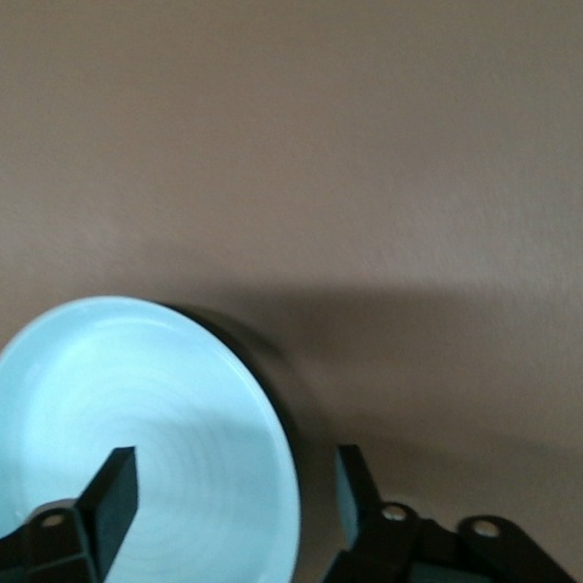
The arm's lateral step to align the jaws with the plate near (124, 419) is 2.5in to the left.
Projected onto the approach axis, the distance from the fingertips to the plate near (124, 419) comes to 3.2in.
